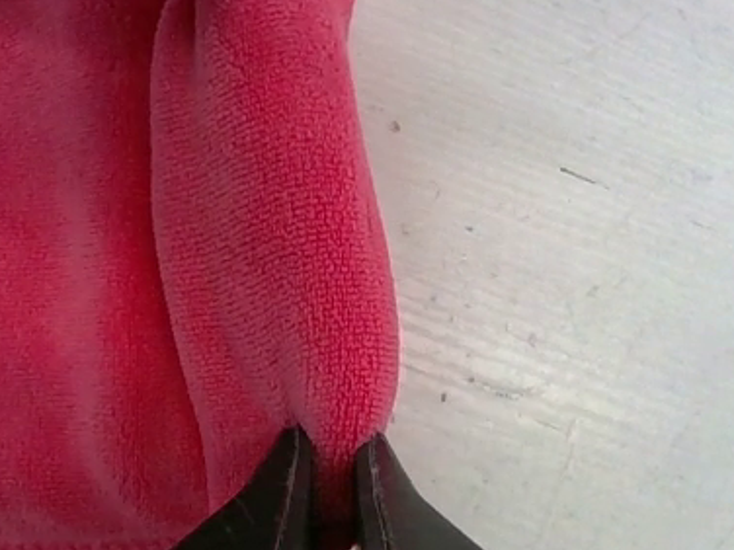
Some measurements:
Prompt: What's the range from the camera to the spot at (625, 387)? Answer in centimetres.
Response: I'd estimate 19.1 centimetres.

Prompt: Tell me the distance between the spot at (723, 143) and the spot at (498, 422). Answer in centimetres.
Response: They're about 9.5 centimetres apart.

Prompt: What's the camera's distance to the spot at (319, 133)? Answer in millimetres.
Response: About 143 millimetres from the camera.

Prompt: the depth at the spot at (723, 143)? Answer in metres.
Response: It's 0.207 metres away.

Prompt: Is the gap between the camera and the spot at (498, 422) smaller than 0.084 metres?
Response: no

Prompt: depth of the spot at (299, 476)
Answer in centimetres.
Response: I'd estimate 11.5 centimetres.

